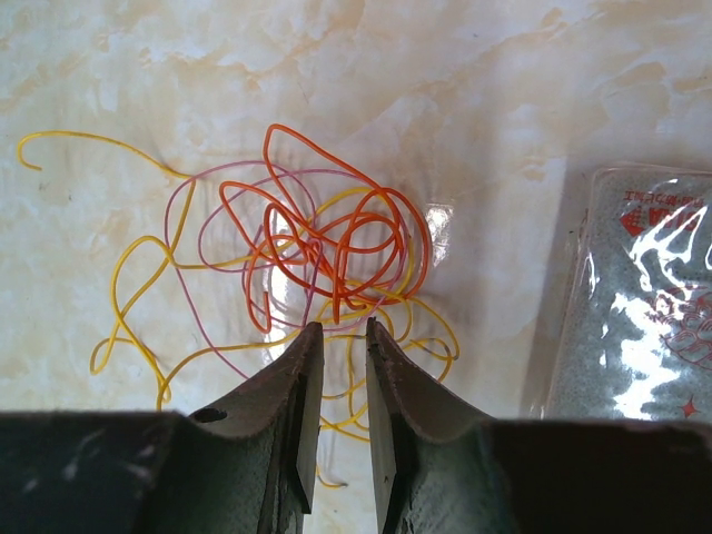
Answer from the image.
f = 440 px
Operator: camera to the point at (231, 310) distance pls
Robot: 0.213 m
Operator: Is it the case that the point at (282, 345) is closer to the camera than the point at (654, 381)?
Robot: no
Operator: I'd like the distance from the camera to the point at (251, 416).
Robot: 0.073 m
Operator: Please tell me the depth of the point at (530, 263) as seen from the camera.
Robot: 0.163 m
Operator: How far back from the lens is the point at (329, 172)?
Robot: 0.186 m
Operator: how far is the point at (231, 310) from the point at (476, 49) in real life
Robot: 0.156 m
